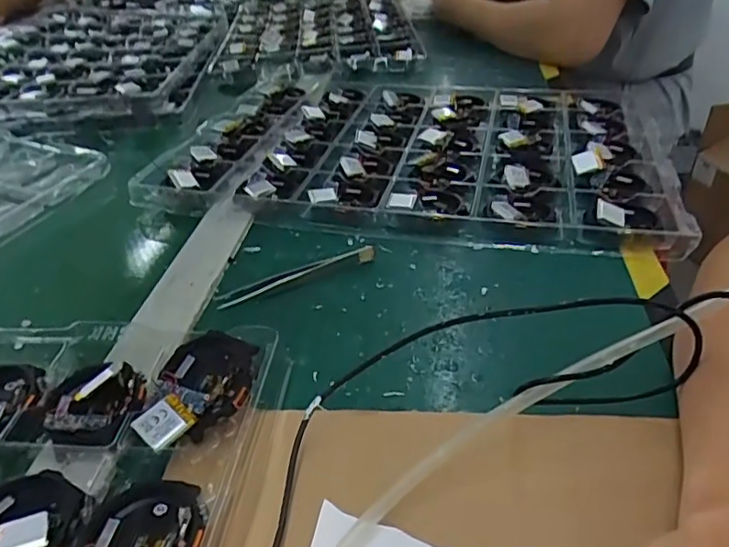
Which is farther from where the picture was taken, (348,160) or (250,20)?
(250,20)

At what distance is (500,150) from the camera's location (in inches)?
21.00

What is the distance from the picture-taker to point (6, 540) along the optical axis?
22.9 centimetres

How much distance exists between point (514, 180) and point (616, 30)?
498 mm

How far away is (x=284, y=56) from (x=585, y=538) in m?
0.77

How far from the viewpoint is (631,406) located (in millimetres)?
286

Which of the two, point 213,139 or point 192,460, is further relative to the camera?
point 213,139

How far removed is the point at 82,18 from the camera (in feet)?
3.11

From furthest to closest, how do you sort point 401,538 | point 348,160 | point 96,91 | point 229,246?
point 96,91 → point 348,160 → point 229,246 → point 401,538

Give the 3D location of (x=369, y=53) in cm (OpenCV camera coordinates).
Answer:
(0.7, -30.2, 79.3)

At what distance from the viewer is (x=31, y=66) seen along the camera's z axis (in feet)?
2.50

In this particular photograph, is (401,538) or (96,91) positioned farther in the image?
(96,91)

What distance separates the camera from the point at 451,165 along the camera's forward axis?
516 millimetres

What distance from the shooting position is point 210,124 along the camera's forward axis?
24.01 inches

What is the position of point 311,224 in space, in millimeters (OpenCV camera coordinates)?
(-41, -38, 452)

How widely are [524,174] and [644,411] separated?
25.7 centimetres

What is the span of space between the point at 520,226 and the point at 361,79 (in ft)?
1.30

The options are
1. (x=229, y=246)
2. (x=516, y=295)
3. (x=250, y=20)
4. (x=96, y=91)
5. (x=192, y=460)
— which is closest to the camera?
(x=192, y=460)

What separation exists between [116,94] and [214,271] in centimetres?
37.2

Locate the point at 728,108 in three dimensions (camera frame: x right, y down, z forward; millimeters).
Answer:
(962, -436, 1528)

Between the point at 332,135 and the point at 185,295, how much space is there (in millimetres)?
264

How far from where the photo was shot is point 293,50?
855 millimetres

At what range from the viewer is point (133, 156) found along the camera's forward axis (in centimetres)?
69.7
